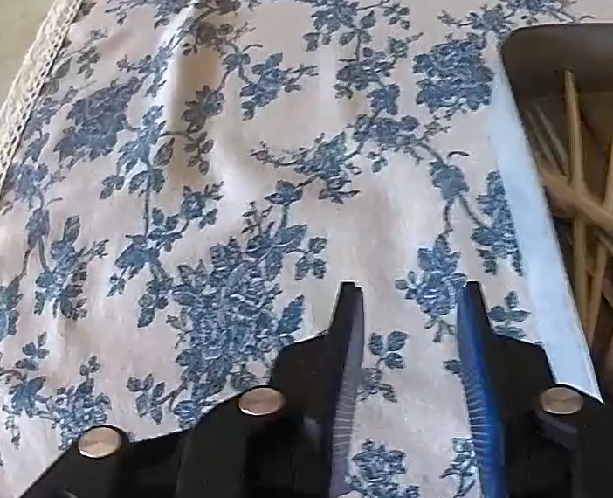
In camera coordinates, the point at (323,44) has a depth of 0.331 meters.
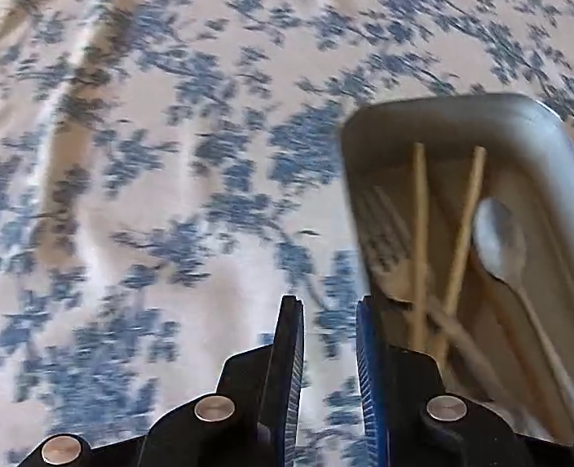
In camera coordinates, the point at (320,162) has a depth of 0.297 meters.
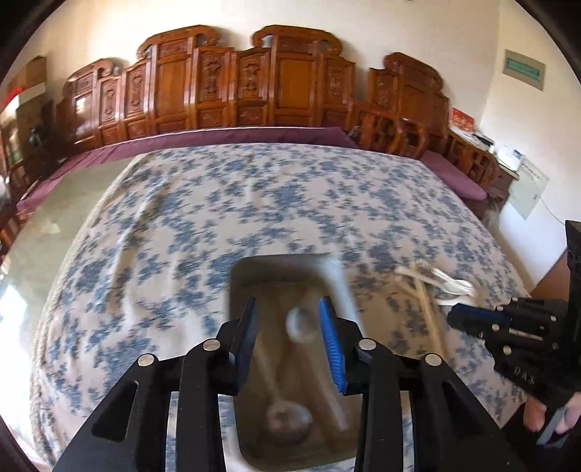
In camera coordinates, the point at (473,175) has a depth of 1.030 meters.
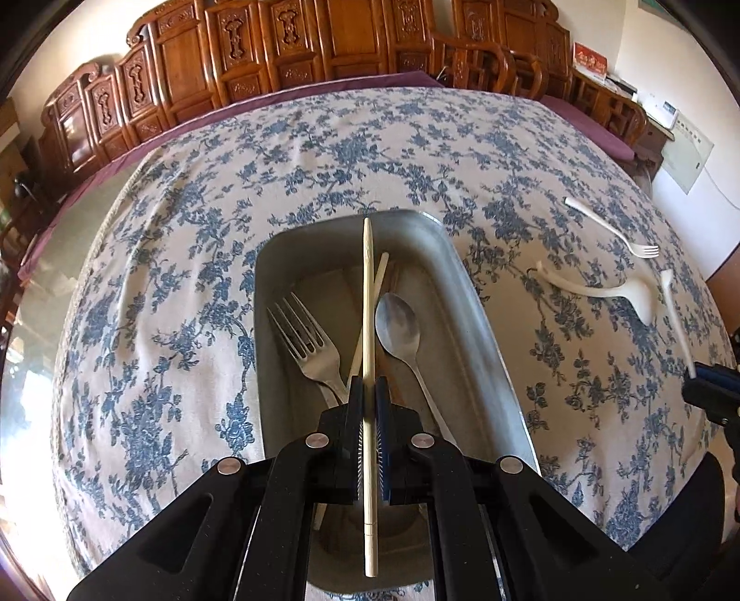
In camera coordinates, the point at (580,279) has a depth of 0.217 meters.
